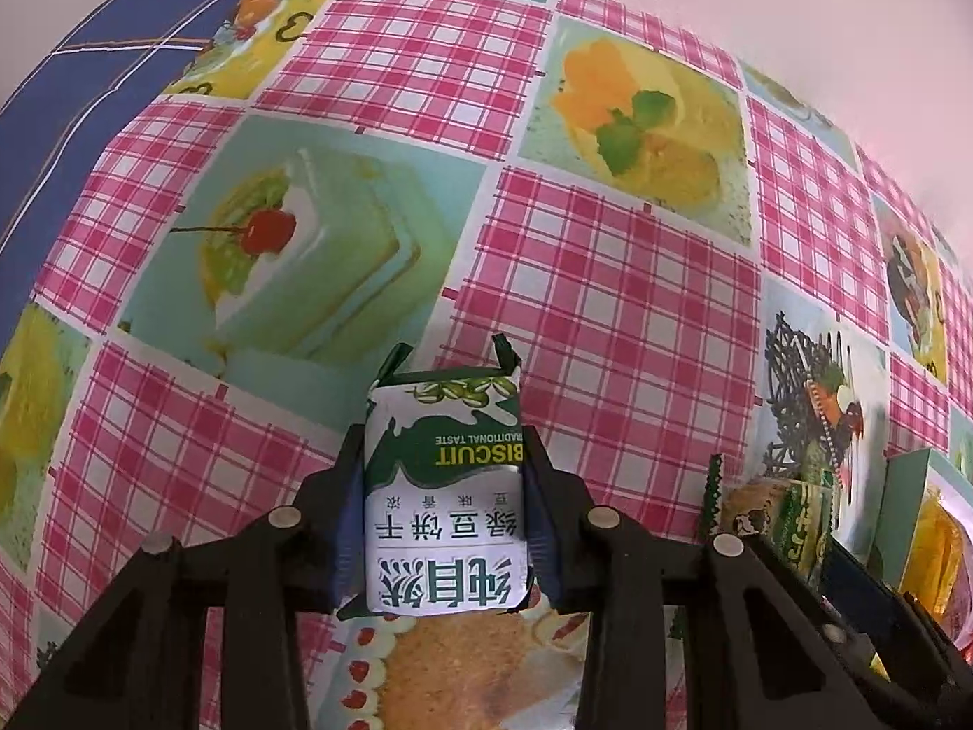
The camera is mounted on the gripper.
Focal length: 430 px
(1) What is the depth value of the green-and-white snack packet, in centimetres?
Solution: 10.0
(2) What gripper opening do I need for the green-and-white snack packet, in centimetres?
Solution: 3.7
